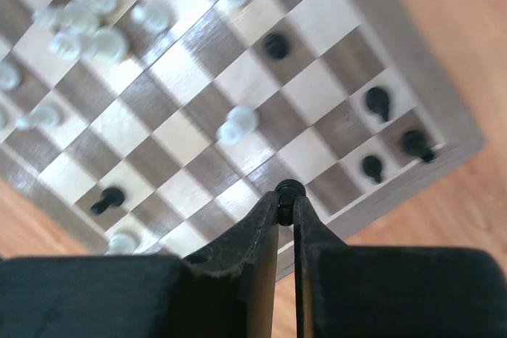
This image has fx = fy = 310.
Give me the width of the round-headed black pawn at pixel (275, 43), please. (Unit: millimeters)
14
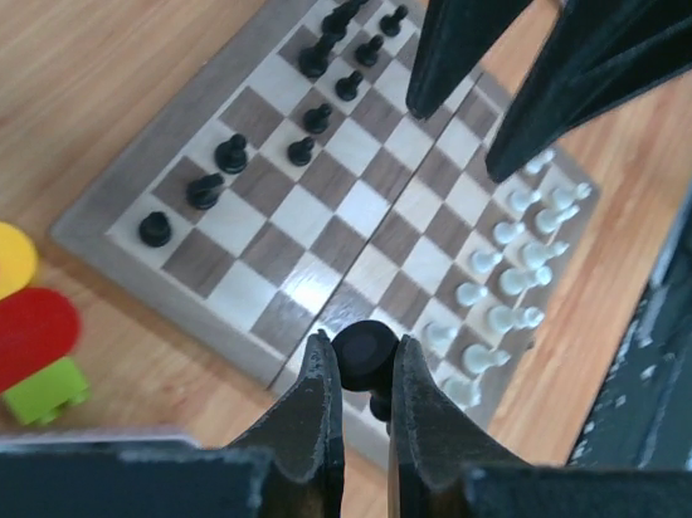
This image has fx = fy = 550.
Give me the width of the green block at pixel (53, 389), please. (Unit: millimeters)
23
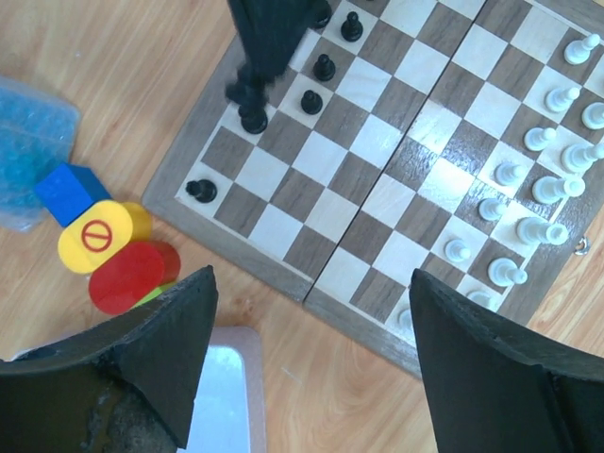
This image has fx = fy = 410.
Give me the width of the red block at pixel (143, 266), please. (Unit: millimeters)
37
